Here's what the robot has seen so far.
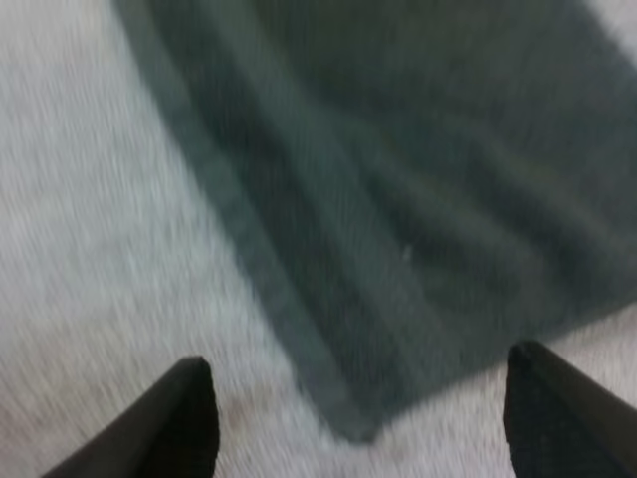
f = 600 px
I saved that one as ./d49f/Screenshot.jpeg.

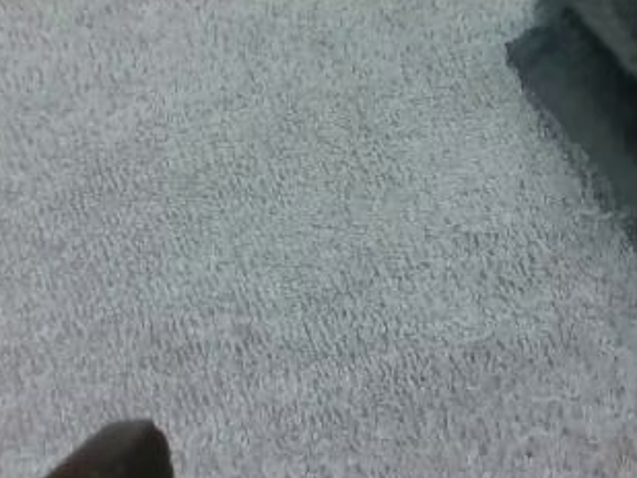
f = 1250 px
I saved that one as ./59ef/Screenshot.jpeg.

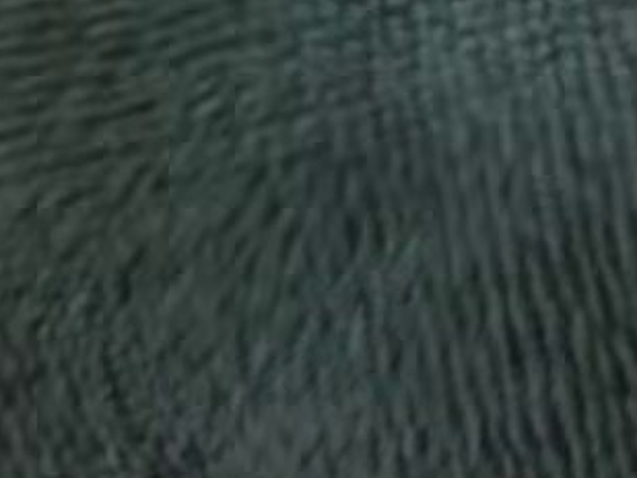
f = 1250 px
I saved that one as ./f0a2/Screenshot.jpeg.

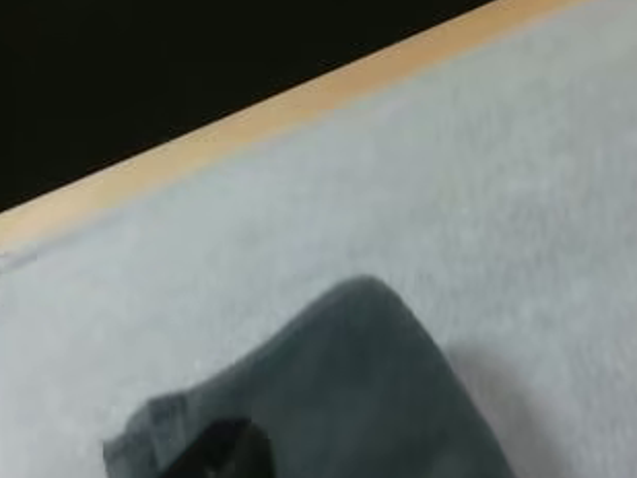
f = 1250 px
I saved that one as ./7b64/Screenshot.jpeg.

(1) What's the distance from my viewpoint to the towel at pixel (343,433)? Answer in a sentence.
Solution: The estimated depth of the towel at pixel (343,433) from the camera is 49.0 centimetres.
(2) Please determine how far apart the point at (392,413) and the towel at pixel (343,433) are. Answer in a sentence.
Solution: The straight-line distance between the point at (392,413) and the towel at pixel (343,433) is 2.1 centimetres.
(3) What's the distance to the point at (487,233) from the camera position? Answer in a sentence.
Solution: The estimated depth of the point at (487,233) from the camera is 61.2 centimetres.
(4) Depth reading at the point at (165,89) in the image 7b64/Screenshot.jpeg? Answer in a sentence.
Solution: The point at (165,89) in the image 7b64/Screenshot.jpeg lies at roughly 126.7 centimetres from the camera.
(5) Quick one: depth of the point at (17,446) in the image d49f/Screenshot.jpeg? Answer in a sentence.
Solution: Measured from the camera, the point at (17,446) in the image d49f/Screenshot.jpeg is 20.9 centimetres away.
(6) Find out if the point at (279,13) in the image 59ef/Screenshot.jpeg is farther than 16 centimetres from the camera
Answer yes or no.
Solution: Yes
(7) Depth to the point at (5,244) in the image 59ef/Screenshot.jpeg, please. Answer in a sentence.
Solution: The distance from the camera to the point at (5,244) in the image 59ef/Screenshot.jpeg comes out to 29.9 centimetres.
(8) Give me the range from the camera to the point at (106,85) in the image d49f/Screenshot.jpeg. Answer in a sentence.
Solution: The range from the camera to the point at (106,85) in the image d49f/Screenshot.jpeg is 24.7 centimetres.
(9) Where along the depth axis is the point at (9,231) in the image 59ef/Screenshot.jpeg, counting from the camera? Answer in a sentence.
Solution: The distance from the camera to the point at (9,231) in the image 59ef/Screenshot.jpeg comes out to 30.1 centimetres.
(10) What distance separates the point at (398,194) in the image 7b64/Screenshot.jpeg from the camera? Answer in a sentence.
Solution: Looking through the camera, the point at (398,194) in the image 7b64/Screenshot.jpeg is about 67.1 centimetres away.
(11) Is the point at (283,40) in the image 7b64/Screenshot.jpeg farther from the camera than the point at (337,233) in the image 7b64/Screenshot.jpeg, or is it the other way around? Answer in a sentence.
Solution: Of the point at (283,40) in the image 7b64/Screenshot.jpeg and the point at (337,233) in the image 7b64/Screenshot.jpeg, the more remote from the camera is the point at (283,40) in the image 7b64/Screenshot.jpeg.
